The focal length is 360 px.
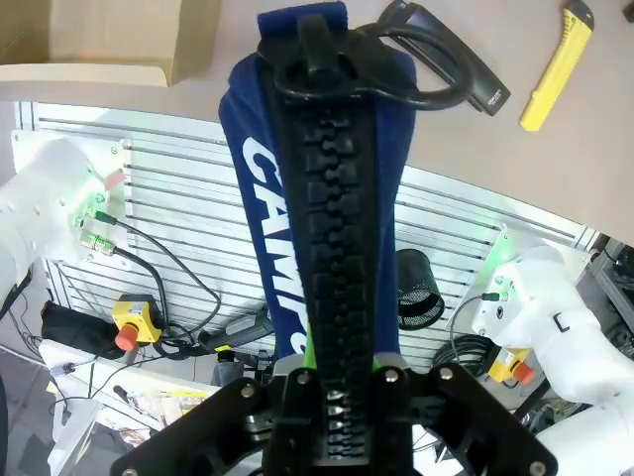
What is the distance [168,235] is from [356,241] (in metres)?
0.506

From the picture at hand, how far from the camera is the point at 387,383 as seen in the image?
0.103 meters

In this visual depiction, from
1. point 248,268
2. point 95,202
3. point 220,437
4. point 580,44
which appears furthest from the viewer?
point 248,268

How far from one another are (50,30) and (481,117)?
0.428 meters

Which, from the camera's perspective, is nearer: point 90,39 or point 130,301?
point 90,39

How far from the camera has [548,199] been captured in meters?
0.337

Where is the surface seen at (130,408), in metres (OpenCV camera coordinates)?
(-0.402, 0.352, 0.637)

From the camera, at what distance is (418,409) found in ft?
0.335

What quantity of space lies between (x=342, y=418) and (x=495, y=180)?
12.07 inches

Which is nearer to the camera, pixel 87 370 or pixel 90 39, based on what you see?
pixel 90 39

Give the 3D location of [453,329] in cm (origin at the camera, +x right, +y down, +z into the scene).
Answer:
(26.8, 16.8, 65.3)

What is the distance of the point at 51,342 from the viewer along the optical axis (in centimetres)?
60.0

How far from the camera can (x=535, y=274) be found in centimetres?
49.8

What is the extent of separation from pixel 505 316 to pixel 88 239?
0.692 meters

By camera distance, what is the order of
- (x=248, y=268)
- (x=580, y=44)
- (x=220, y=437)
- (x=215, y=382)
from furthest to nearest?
(x=215, y=382), (x=248, y=268), (x=580, y=44), (x=220, y=437)

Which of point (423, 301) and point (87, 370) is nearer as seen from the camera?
point (423, 301)

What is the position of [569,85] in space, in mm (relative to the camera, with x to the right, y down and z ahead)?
(247, -155, 263)

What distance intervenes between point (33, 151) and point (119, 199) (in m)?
0.193

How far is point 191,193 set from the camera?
1.618 ft

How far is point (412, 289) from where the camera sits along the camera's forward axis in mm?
501

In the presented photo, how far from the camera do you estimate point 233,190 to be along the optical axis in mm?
491

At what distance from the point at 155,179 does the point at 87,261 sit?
0.716 ft

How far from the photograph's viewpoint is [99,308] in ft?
2.043
